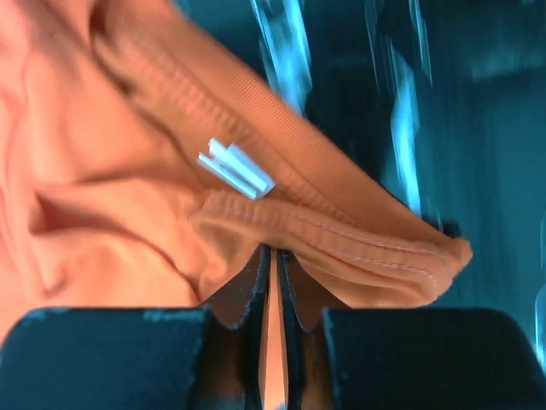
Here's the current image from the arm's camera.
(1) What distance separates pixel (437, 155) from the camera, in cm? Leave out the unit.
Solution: 12.8
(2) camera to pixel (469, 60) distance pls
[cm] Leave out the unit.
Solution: 11.6
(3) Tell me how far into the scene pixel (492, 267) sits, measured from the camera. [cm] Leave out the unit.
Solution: 13.8
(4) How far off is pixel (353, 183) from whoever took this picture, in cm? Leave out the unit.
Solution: 13.3
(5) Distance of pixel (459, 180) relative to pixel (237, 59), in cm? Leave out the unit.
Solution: 9.8
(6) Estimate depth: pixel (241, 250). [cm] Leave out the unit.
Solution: 13.9
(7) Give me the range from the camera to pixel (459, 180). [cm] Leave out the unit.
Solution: 13.0
